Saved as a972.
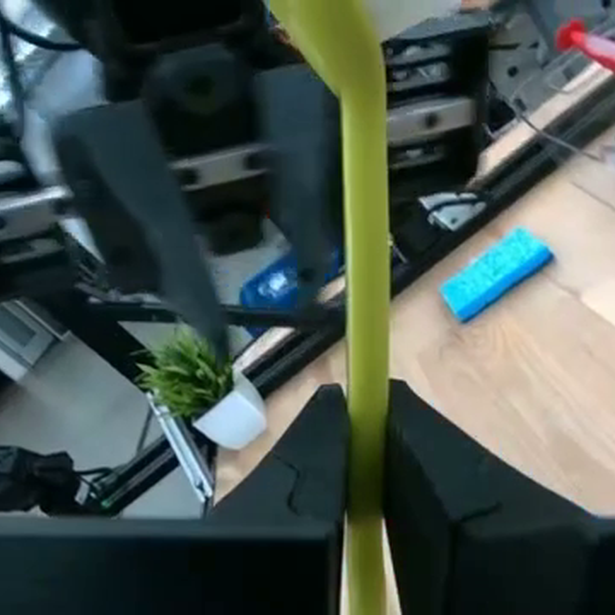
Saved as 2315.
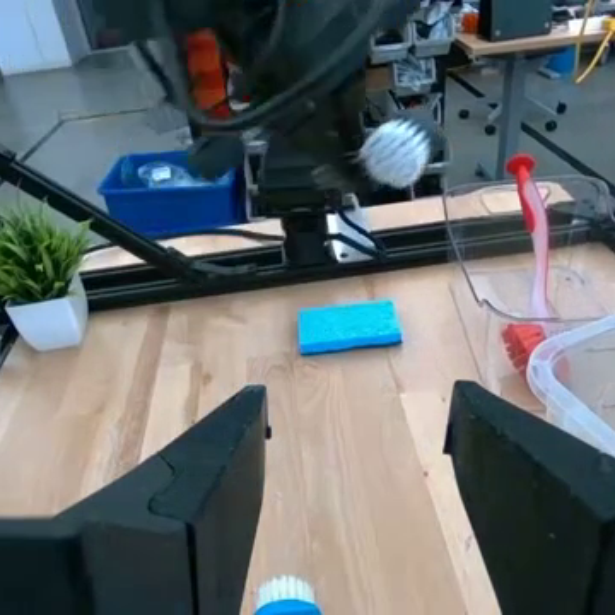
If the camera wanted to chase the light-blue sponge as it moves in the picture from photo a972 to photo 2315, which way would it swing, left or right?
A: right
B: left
B

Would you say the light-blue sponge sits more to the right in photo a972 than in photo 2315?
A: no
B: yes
B

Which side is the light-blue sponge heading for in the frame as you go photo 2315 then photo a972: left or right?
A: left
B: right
B

